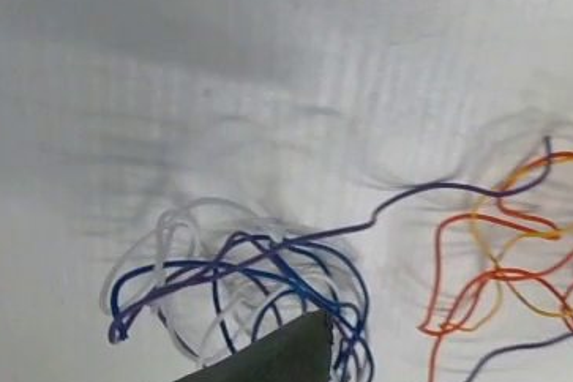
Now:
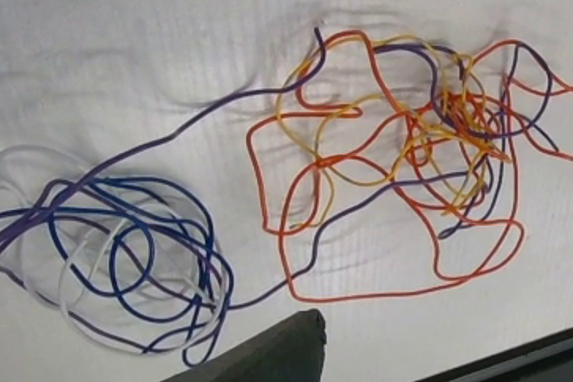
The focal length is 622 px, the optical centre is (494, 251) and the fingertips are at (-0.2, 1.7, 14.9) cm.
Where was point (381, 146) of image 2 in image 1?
[567, 272]
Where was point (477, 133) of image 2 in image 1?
out of view
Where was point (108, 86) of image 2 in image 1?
[319, 147]
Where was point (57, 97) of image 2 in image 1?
[266, 147]
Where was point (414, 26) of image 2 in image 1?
out of view
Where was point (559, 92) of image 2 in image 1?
out of view
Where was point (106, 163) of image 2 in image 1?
[288, 223]
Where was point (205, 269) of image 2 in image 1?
[346, 351]
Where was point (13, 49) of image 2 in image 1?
[246, 94]
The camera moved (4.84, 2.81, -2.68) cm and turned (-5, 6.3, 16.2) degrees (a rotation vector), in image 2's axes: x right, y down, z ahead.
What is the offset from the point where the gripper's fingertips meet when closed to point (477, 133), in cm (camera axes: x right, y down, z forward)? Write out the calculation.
In image 1: out of view, so can't triangulate
Depth by eye ≈ 30.4 cm
Right of the camera = (x − centre x) × depth ÷ focal length = (477 − 494) × 30.4 ÷ 622 = -0.8 cm
Down from the camera = (y − centre y) × depth ÷ focal length = (133 − 251) × 30.4 ÷ 622 = -5.8 cm
Offset = (right, down, depth) − fingertips = (-0.8, -5.8, 30.4) − (-0.2, 1.7, 14.9) = (-0.6, -7.5, 15.5) cm
Between the fingers? no
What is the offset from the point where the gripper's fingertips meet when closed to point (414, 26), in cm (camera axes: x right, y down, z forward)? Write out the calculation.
In image 1: out of view, so can't triangulate
Depth by eye ≈ 26.1 cm
Right of the camera = (x − centre x) × depth ÷ focal length = (414 − 494) × 26.1 ÷ 622 = -3.4 cm
Down from the camera = (y − centre y) × depth ÷ focal length = (26 − 251) × 26.1 ÷ 622 = -9.4 cm
Offset = (right, down, depth) − fingertips = (-3.4, -9.4, 26.1) − (-0.2, 1.7, 14.9) = (-3.2, -11.1, 11.2) cm
Between the fingers? no
